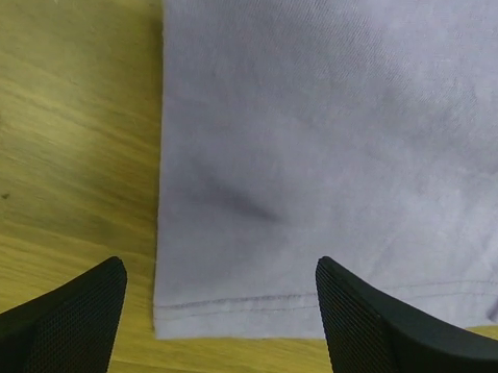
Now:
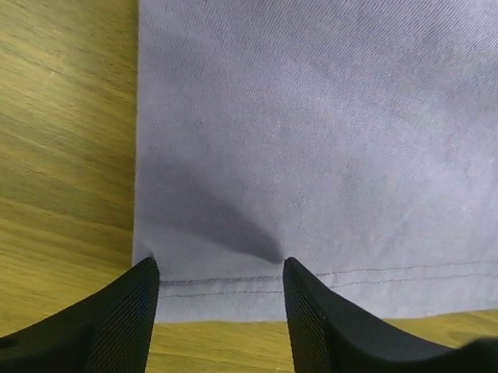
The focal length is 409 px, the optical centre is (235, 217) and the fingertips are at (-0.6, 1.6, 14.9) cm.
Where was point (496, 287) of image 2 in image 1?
[478, 304]
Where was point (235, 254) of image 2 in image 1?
[243, 276]
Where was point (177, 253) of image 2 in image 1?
[192, 277]
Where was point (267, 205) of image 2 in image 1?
[269, 234]
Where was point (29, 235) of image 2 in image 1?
[69, 263]
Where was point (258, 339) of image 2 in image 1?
[266, 355]
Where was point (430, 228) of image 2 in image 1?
[412, 251]
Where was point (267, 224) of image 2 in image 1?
[270, 250]
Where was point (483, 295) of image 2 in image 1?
[468, 312]
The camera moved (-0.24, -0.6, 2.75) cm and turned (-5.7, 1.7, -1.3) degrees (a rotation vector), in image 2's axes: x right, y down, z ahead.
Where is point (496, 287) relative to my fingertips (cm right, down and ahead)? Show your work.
In image 1: (478, 304)
Lens distortion: small
With the camera's turn undone = (478, 304) rotated by (5.7, -1.7, 1.3) degrees = (457, 266)
Parallax in x = 457 - 496 = -39 px
Pixels from centre = 457 - 235 = 222 px
Depth = (focal length * move right - pixels from centre * move ahead) / parallax = (409 * (-0.24) - 222 * 2.75) / (-39) = (-98.16 - 610.5) / (-39) = -708.66 / (-39) = 18.2 cm
Right of the camera ~ 11.8 cm
Down from the camera ~ 3.1 cm
From the fingertips = (right, down, depth) - fingertips = (11.8, 3.1, 18.2) - (-0.6, 1.6, 14.9) = (12.4, 1.5, 3.3) cm
Between the fingers? no
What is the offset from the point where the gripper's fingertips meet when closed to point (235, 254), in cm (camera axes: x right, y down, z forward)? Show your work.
In image 1: (243, 276)
Lens distortion: small
With the camera's turn undone = (243, 276) rotated by (5.7, -1.7, 1.3) degrees = (230, 235)
Parallax in y = 235 - 254 = -19 px
Pixels from centre = 235 - 217 = 18 px
Depth = (focal length * move down - pixels from centre * move ahead) / parallax = (409 * (-0.6) - 18 * 2.75) / (-19) = (-245.4 - 49.5) / (-19) = -294.9 / (-19) = 15.5 cm
Right of the camera = (x - centre x) * depth / focal length = (235 - 235) * 15.5 / 409 = 0.0 cm
Down from the camera = (y - centre y) * depth / focal length = (254 - 217) * 15.5 / 409 = 1.4 cm
From the fingertips = (right, down, depth) - fingertips = (0.0, 1.4, 15.5) - (-0.6, 1.6, 14.9) = (0.6, -0.2, 0.6) cm
Between the fingers? maybe
